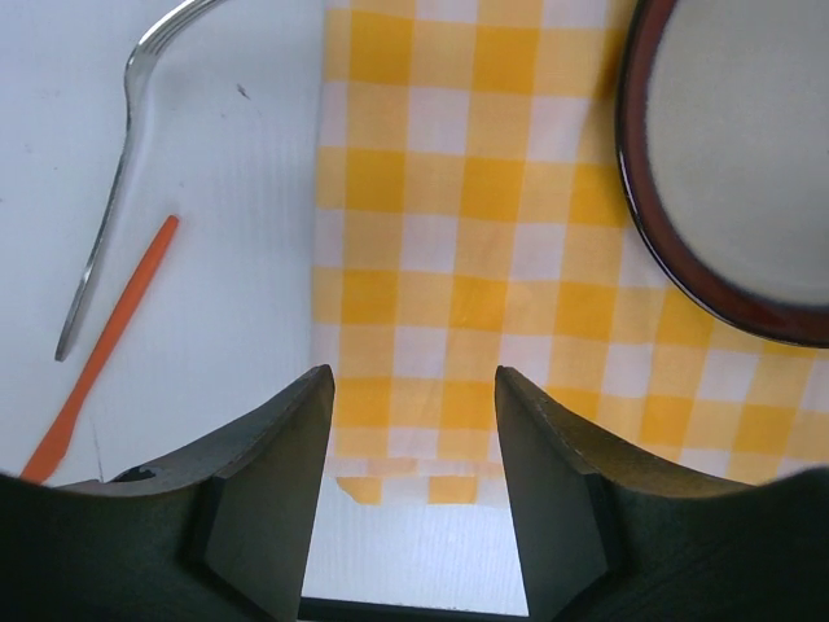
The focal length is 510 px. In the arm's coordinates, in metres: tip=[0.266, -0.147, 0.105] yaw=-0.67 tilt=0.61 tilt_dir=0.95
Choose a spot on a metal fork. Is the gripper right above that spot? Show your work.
Metal fork: at (150, 46)
Spot straight below the gripper: (420, 306)
Error right in the image ≈ -0.114 m
Error up in the image ≈ 0.110 m
Image right, in the arm's axes = (cos(yaw), sin(yaw)) = (cos(-0.67), sin(-0.67)) = (0.784, -0.621)
Image up, in the arm's axes = (-sin(yaw), cos(yaw)) = (0.621, 0.784)
Move = error right · image right + error up · image up = -0.114 · (0.784, -0.621) + 0.110 · (0.621, 0.784) = (-0.021, 0.157) m
Goal = tip + move = (0.266, -0.147) + (-0.021, 0.157) = (0.245, 0.010) m
Length of the move = √((-0.021)² + 0.157²) = 0.158 m
Lined up (within 0.02 m)? 0.158 ≥ 0.02, so no
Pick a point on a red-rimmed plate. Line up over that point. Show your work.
Red-rimmed plate: at (723, 104)
Spot straight below the gripper: (420, 306)
Error right in the image ≈ 0.122 m
Error up in the image ≈ 0.085 m
Image right, in the arm's axes = (cos(yaw), sin(yaw)) = (cos(-0.67), sin(-0.67)) = (0.784, -0.621)
Image up, in the arm's axes = (-sin(yaw), cos(yaw)) = (0.621, 0.784)
Move = error right · image right + error up · image up = 0.122 · (0.784, -0.621) + 0.085 · (0.621, 0.784) = (0.148, -0.009) m
Goal = tip + move = (0.266, -0.147) + (0.148, -0.009) = (0.414, -0.156) m
Length of the move = √(0.148² + (-0.009)²) = 0.148 m
Lined up before the move (within 0.02 m)? 0.148 ≥ 0.02, so no
